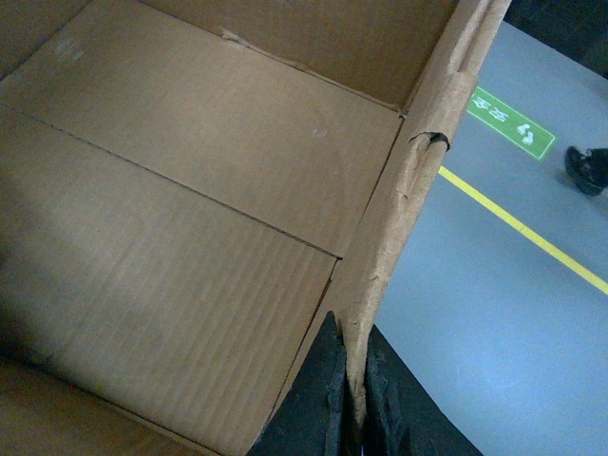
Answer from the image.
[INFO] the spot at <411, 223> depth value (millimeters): 86
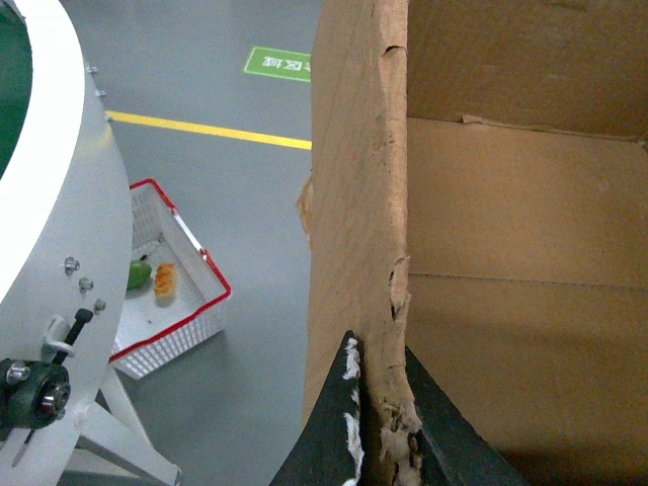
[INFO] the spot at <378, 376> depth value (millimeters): 75
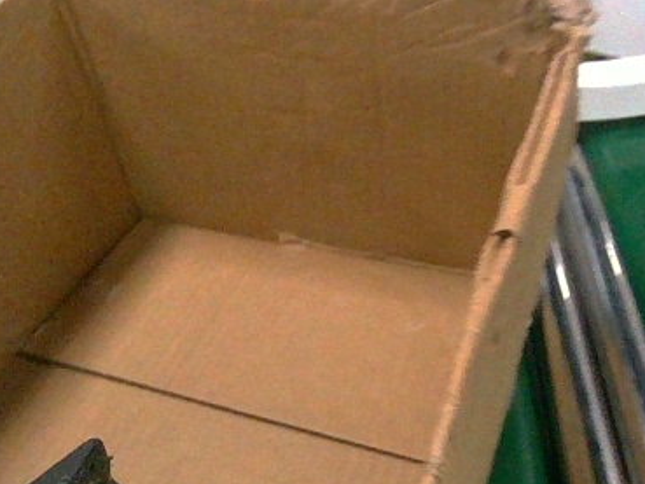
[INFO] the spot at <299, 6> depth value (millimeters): 383
